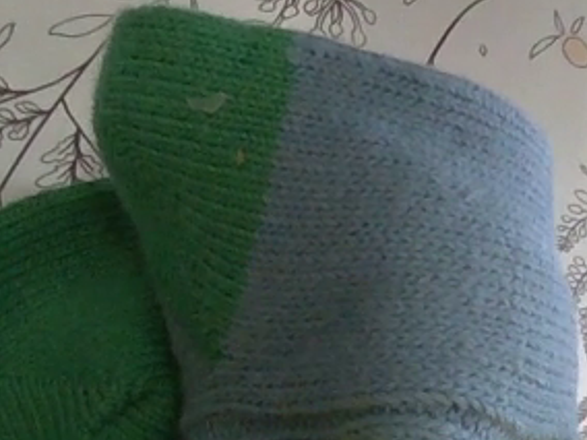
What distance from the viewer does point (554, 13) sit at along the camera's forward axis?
0.18 meters

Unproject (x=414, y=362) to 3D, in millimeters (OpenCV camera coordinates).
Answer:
(13, 16, 87)

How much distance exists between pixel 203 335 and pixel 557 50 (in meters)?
0.12

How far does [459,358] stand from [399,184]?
0.02m

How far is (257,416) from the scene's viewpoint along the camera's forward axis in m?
0.10

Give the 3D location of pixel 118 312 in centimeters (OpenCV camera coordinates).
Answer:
(-2.5, 1.3, 11.9)

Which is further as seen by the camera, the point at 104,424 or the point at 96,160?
the point at 96,160

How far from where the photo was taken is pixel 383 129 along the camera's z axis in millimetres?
98

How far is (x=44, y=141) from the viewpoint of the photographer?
13.8cm

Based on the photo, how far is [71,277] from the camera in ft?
0.40

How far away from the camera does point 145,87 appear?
0.10 meters

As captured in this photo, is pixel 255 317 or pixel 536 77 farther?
pixel 536 77

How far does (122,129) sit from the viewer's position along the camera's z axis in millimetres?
103

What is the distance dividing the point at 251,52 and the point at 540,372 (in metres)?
0.05

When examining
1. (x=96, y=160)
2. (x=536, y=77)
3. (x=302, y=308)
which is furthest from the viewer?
(x=536, y=77)

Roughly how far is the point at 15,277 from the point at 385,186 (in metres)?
0.06

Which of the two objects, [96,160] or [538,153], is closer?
[538,153]

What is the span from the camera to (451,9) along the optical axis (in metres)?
0.17

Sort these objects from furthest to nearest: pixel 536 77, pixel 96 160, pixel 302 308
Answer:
pixel 536 77 → pixel 96 160 → pixel 302 308

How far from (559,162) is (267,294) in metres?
0.09

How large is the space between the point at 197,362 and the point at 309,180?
0.091 ft

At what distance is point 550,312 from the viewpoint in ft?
0.31

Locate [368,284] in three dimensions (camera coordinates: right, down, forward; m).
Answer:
(0.009, 0.007, 0.092)
